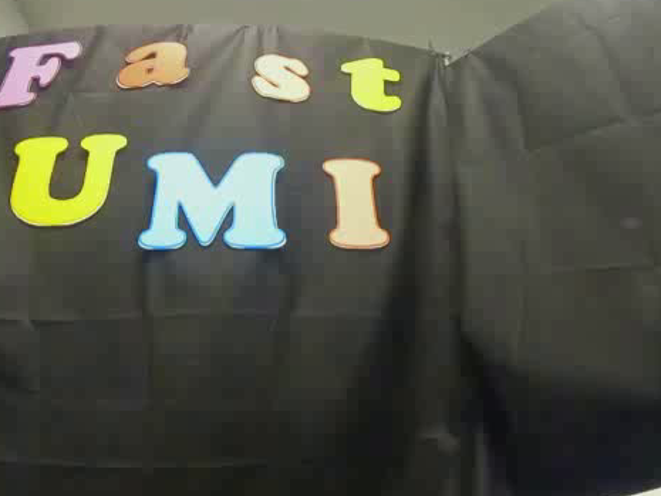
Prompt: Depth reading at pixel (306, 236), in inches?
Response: 47.1

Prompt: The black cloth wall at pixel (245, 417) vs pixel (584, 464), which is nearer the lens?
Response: pixel (584, 464)

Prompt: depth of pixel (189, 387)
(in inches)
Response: 38.9

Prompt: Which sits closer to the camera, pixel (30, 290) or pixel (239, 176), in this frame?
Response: pixel (30, 290)

